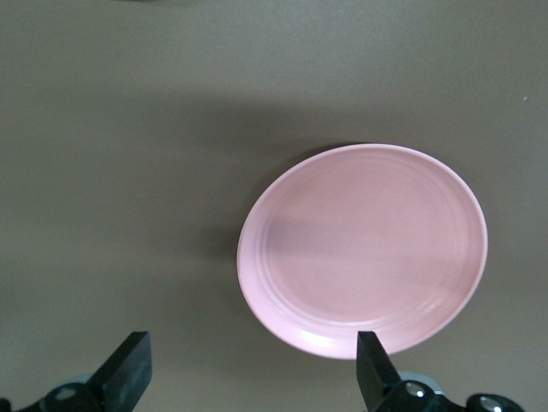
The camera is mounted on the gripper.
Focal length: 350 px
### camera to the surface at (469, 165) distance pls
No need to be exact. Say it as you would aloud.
Twenty-seven centimetres

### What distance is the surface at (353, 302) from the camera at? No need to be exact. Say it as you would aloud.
Thirty-two centimetres

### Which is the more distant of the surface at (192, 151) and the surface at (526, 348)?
The surface at (526, 348)

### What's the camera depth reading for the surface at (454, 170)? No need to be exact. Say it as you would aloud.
Twenty-seven centimetres

